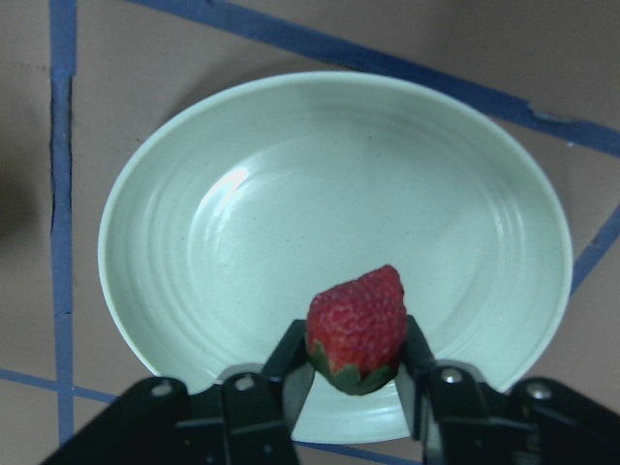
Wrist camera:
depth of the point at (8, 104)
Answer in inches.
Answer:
It's roughly 7.1 inches from the lens.
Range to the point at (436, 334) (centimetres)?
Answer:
The point at (436, 334) sits about 22.7 centimetres away.
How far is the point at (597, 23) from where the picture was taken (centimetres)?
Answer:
I'd say 15.6 centimetres.
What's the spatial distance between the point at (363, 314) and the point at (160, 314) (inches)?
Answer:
Best guess: 5.0 inches.
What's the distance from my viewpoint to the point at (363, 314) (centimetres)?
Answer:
Roughly 13.0 centimetres from the viewpoint.
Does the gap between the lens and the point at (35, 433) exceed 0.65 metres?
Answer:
nope
